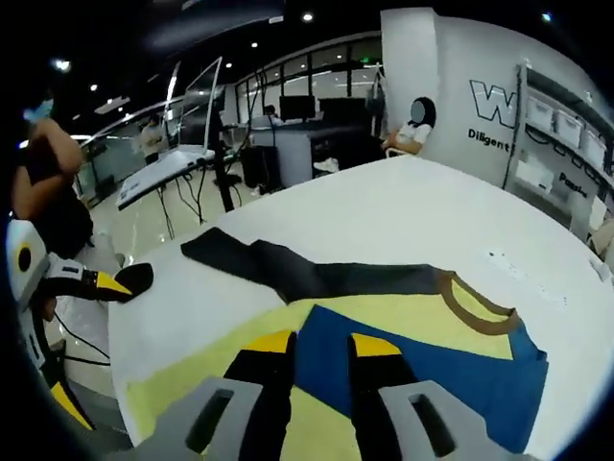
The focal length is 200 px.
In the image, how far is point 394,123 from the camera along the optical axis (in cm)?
191.5

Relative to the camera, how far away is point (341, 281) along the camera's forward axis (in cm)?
23.6

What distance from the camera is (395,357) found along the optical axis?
0.245 ft

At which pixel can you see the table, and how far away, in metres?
(384, 211), 0.395 metres

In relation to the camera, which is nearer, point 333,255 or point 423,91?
point 333,255

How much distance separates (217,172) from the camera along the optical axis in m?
0.585

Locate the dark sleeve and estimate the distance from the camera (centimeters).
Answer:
(278, 269), 24.4 centimeters

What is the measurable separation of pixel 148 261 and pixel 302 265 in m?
0.310

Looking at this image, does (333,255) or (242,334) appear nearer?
(242,334)

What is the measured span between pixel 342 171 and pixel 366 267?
0.447m

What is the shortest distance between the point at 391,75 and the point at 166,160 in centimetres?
238.2

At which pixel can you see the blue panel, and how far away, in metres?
(422, 370), 0.145 metres

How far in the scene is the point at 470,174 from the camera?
1778mm

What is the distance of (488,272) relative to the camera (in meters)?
0.240

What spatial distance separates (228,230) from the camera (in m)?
0.362

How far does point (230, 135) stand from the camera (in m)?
4.346

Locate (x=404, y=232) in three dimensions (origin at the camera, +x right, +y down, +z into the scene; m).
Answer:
(0.152, -0.014, 0.334)

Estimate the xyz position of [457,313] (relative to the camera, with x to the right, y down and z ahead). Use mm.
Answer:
(167, 88, 191)

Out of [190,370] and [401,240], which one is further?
[401,240]

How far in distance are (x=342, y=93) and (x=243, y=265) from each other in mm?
3728
